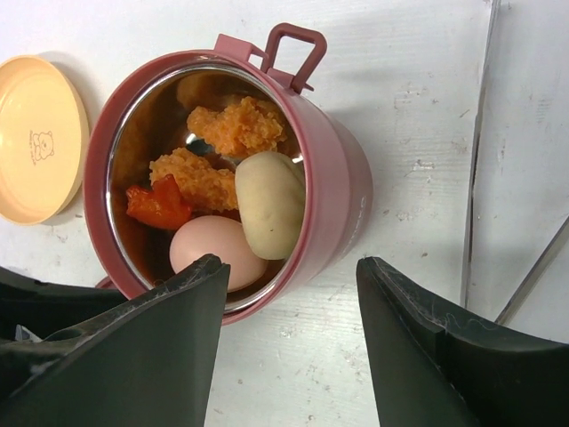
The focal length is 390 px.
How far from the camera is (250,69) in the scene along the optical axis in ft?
0.595

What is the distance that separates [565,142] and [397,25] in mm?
155

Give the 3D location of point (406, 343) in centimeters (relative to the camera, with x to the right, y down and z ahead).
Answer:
(2.8, 2.9, 8.6)

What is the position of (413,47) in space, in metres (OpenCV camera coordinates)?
(0.104, -0.133, 0.304)

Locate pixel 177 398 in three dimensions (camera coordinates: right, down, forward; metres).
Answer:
(-0.025, 0.044, 0.092)

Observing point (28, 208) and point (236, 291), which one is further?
point (28, 208)

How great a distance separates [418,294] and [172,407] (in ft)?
0.214

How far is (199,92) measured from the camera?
9.13 inches

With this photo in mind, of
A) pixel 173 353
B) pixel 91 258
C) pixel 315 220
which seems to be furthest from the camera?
pixel 91 258

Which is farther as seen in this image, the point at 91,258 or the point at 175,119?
the point at 91,258

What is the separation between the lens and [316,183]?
178 mm

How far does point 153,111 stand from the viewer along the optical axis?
0.236 metres

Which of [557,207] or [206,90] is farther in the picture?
[557,207]

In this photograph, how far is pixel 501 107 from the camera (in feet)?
0.919

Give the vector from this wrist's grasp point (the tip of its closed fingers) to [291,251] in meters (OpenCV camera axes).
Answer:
(0.001, 0.002, 0.053)

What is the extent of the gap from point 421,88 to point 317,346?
9.40 inches

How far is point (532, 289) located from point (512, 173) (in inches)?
3.41

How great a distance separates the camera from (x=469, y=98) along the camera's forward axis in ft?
0.947

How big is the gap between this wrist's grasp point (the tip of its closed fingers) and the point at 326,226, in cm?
5.9

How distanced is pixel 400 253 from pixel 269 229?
0.531ft

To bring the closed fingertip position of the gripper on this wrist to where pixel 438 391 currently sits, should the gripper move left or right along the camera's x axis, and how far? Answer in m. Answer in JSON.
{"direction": "right", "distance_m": 0.025}

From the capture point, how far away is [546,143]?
26.9cm

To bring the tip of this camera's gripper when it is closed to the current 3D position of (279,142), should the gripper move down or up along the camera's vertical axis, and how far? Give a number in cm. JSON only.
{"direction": "up", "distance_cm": 5.8}

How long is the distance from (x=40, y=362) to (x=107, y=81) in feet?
1.516

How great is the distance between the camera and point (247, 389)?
382mm

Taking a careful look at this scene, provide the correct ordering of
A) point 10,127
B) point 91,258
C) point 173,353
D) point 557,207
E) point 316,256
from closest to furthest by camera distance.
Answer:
1. point 173,353
2. point 316,256
3. point 557,207
4. point 91,258
5. point 10,127

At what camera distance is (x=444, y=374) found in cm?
6.5
